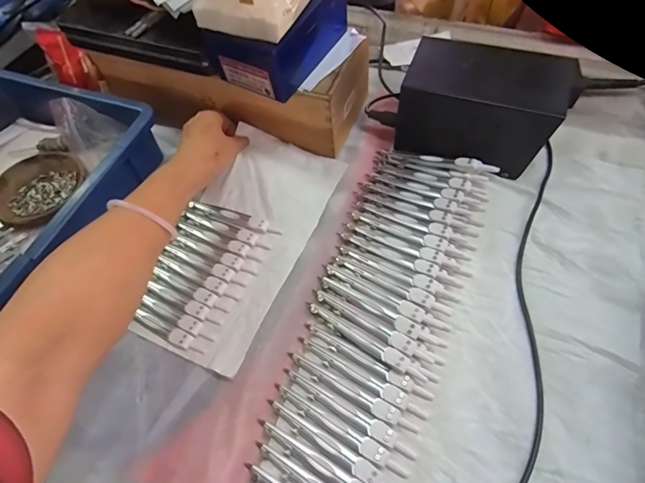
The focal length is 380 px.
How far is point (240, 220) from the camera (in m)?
0.44
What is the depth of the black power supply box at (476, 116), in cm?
42.5
